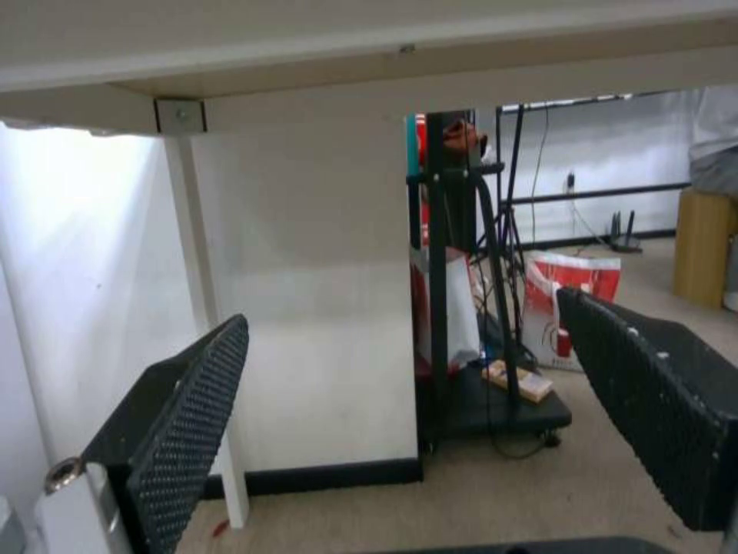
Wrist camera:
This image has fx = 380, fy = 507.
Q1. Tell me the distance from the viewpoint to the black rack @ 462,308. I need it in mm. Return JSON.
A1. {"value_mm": 1093}

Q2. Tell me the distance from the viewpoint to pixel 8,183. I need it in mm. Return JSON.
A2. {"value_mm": 793}

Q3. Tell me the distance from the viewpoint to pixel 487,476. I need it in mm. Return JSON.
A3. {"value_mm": 926}

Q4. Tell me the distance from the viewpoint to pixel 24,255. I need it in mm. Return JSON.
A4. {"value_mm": 827}

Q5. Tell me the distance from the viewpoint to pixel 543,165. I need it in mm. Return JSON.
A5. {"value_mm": 2772}

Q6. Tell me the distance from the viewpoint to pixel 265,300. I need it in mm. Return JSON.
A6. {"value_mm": 844}

